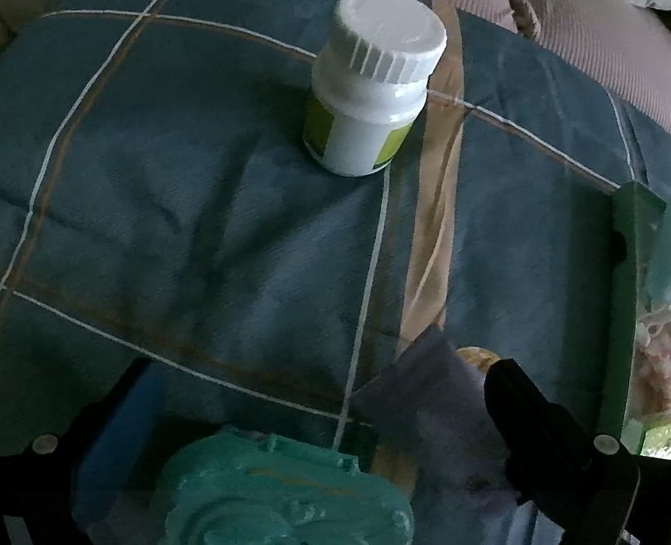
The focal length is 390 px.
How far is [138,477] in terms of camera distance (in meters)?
0.15

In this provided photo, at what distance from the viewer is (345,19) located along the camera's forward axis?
0.433ft

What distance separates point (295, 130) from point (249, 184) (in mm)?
46

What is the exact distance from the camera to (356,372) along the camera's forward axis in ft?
0.62

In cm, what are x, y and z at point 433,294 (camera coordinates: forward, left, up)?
(20.7, -5.3, -1.2)

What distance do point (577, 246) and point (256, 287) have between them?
0.22 m

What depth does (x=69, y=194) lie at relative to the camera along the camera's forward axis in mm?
176

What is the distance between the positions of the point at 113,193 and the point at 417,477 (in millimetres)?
221

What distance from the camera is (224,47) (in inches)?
8.75

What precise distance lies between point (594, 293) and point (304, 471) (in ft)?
0.76

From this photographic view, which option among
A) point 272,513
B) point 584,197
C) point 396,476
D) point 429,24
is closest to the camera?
point 272,513

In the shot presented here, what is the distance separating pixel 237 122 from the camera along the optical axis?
210 mm

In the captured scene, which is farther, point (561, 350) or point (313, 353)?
point (561, 350)

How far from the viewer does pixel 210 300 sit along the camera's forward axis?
0.18m

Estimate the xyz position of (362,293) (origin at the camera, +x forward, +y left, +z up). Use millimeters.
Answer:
(199, -14, -11)

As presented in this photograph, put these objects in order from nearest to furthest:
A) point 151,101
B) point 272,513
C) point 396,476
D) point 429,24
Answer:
point 272,513 < point 429,24 < point 396,476 < point 151,101

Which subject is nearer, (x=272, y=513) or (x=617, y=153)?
(x=272, y=513)

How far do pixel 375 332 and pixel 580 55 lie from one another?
1.427 ft

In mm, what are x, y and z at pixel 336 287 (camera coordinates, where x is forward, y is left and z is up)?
(197, 0, -8)

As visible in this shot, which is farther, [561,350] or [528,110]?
[528,110]

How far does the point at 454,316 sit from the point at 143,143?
7.88 inches

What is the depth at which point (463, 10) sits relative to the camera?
0.30 m

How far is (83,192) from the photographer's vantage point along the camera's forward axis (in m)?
0.18
